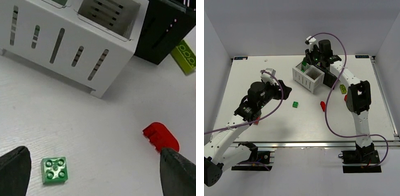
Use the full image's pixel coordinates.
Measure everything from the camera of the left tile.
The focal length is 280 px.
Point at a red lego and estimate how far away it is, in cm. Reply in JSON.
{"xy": [160, 136], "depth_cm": 44.3}
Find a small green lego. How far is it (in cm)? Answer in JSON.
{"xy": [54, 170], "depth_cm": 37.6}
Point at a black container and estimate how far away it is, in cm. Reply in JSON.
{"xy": [166, 2], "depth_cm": 41.8}
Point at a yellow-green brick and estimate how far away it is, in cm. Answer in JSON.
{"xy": [185, 57], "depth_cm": 55.1}
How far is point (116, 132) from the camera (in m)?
0.45
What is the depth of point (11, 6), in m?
0.34
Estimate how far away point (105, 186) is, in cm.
41.3
